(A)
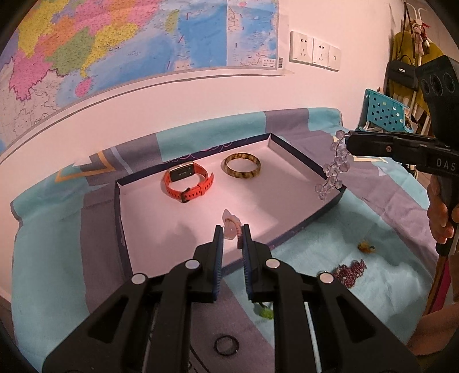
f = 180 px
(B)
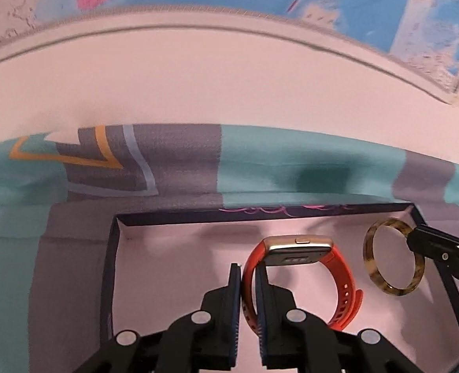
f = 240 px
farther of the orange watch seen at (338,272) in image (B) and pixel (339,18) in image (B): pixel (339,18) in image (B)
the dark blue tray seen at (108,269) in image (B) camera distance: 5.4 in
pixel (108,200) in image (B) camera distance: 8.1 in
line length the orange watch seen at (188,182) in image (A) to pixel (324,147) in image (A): 12.5 in
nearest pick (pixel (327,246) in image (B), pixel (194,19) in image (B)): pixel (327,246) in image (B)
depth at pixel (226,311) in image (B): 3.2 in
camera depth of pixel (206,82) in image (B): 8.1 in
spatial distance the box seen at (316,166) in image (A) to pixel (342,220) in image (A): 3.9 in
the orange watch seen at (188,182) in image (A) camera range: 10.6 in
